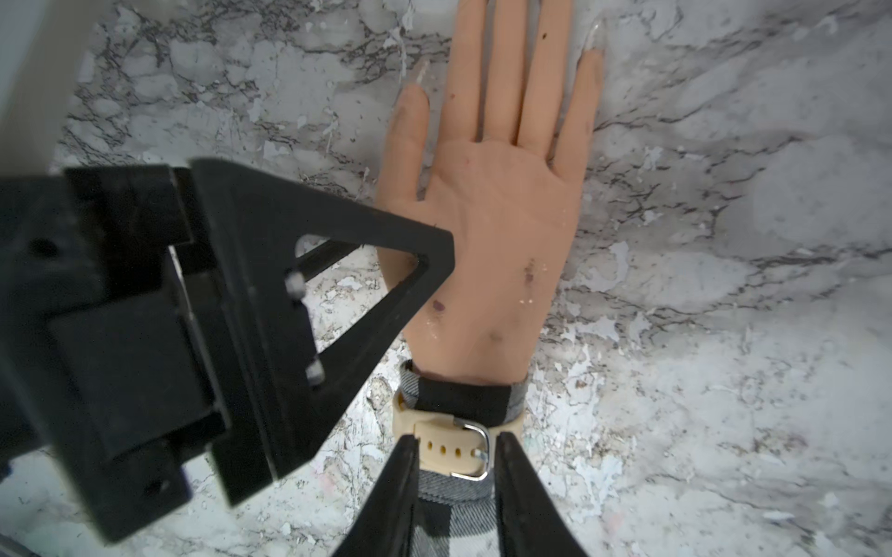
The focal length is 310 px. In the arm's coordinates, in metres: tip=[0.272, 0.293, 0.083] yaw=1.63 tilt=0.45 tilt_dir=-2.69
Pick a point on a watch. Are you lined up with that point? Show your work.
Watch: at (449, 451)
Going straight down, the gripper lands at: (474, 370)
Error right in the image: about -0.004 m
Error up in the image: about -0.011 m
Image right, in the arm's axes = (cos(yaw), sin(yaw)) = (cos(1.63), sin(1.63)) = (-0.059, 0.998)
Image up, in the arm's axes = (-sin(yaw), cos(yaw)) = (-0.998, -0.059)
Move = error right * image right + error up * image up = -0.004 * (-0.059, 0.998) + (-0.011) * (-0.998, -0.059) = (0.011, -0.003) m
Goal = tip + move = (0.272, 0.293) + (0.011, -0.003) = (0.283, 0.290) m
Length of the move = sqrt(0.011^2 + (-0.003)^2) = 0.011 m
Lined up (within 0.02 m)? 0.011 < 0.02, so yes
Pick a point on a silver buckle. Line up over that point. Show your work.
Silver buckle: at (480, 454)
Going straight down, the gripper lands at: (474, 370)
Error right in the image: about 0.008 m
Error up in the image: about -0.011 m
Image right, in the arm's axes = (cos(yaw), sin(yaw)) = (cos(1.63), sin(1.63)) = (-0.059, 0.998)
Image up, in the arm's axes = (-sin(yaw), cos(yaw)) = (-0.998, -0.059)
Move = error right * image right + error up * image up = 0.008 * (-0.059, 0.998) + (-0.011) * (-0.998, -0.059) = (0.011, 0.009) m
Goal = tip + move = (0.272, 0.293) + (0.011, 0.009) = (0.283, 0.302) m
Length of the move = sqrt(0.011^2 + 0.009^2) = 0.014 m
Lined up to begin with (within 0.02 m)? 0.014 < 0.02, so yes
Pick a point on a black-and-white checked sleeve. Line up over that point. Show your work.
Black-and-white checked sleeve: at (459, 520)
Going straight down, the gripper lands at: (474, 370)
Error right in the image: about 0.000 m
Error up in the image: about -0.036 m
Image right, in the arm's axes = (cos(yaw), sin(yaw)) = (cos(1.63), sin(1.63)) = (-0.059, 0.998)
Image up, in the arm's axes = (-sin(yaw), cos(yaw)) = (-0.998, -0.059)
Move = error right * image right + error up * image up = 0.000 * (-0.059, 0.998) + (-0.036) * (-0.998, -0.059) = (0.036, 0.002) m
Goal = tip + move = (0.272, 0.293) + (0.036, 0.002) = (0.308, 0.295) m
Length of the move = sqrt(0.036^2 + 0.002^2) = 0.036 m
Lined up to begin with (within 0.02 m)? 0.036 >= 0.02, so no
